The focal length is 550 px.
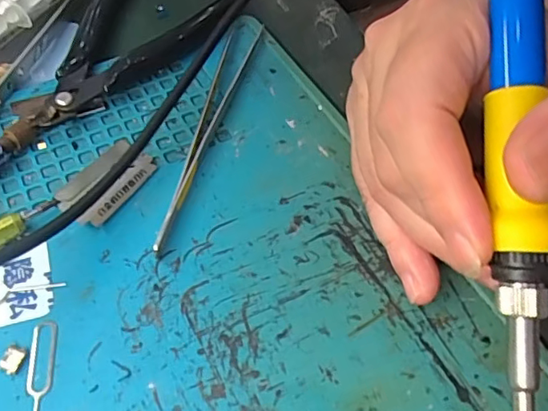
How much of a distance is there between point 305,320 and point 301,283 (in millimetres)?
14

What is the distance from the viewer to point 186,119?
0.783 feet

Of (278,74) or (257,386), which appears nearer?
(257,386)

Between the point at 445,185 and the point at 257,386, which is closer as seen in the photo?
the point at 445,185

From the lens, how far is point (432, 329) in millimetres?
193

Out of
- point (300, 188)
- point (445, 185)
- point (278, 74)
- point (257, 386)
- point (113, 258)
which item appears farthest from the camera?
point (278, 74)

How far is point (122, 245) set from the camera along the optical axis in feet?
0.66

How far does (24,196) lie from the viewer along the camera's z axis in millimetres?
210

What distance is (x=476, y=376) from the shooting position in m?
0.19

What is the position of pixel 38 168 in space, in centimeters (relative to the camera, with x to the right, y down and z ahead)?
(-9.7, -1.5, 21.7)

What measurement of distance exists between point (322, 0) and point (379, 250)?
0.483ft

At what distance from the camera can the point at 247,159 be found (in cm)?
22.8

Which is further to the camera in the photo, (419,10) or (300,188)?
(300,188)

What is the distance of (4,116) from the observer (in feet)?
0.76

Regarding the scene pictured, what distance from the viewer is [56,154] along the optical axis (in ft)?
0.73

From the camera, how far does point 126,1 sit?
27.7cm

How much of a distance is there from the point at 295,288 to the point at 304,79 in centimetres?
10.6

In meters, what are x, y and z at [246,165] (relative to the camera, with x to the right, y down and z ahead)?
(-0.012, -0.017, 0.226)

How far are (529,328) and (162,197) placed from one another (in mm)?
132

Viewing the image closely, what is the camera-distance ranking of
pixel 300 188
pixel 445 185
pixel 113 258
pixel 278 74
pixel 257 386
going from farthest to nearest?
pixel 278 74, pixel 300 188, pixel 113 258, pixel 257 386, pixel 445 185

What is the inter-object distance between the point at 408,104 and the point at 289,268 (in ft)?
0.25

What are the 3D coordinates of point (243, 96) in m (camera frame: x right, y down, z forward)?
(-0.014, -0.049, 0.246)
